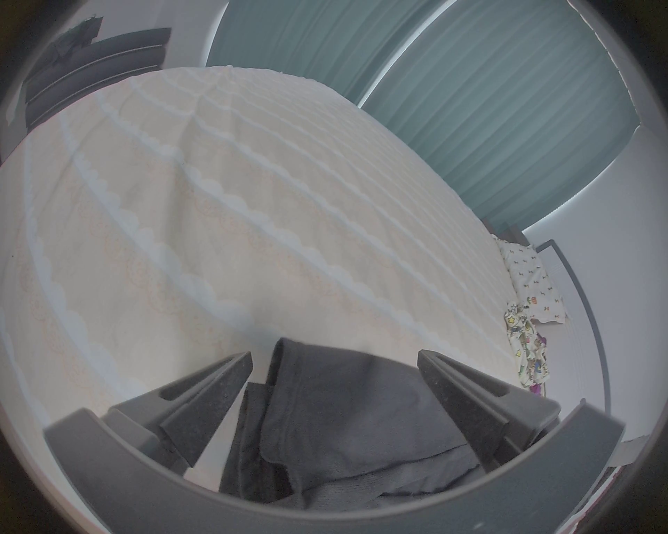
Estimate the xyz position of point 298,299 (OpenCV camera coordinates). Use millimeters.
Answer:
(-27, 24, 135)

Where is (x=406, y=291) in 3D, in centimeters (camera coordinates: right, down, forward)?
(8.9, 3.0, 21.0)

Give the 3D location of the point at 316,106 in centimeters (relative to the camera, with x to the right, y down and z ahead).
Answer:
(-4.9, -47.2, 42.2)

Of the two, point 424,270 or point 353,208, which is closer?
point 353,208

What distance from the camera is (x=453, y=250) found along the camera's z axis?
383 mm

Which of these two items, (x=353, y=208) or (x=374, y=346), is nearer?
(x=374, y=346)

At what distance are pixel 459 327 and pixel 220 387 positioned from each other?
1.024ft

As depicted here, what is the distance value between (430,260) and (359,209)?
153 mm

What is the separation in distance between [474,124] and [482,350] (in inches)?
58.36

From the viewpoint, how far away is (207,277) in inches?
4.20

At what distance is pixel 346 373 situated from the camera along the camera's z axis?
11.4 centimetres

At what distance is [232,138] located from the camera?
0.593 feet

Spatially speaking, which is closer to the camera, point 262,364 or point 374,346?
point 262,364

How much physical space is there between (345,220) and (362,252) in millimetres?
46

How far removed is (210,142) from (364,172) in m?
0.258

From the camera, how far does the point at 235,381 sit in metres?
0.071

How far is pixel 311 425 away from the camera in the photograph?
0.285 feet

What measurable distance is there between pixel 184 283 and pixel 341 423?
0.136 meters

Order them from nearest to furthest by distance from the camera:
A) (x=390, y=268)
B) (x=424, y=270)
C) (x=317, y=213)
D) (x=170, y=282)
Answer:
1. (x=170, y=282)
2. (x=317, y=213)
3. (x=390, y=268)
4. (x=424, y=270)

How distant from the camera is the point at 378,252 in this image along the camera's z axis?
0.706 ft

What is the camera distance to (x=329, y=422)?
0.092 m

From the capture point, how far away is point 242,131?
0.198 metres

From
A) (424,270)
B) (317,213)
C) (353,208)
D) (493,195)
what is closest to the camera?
(317,213)
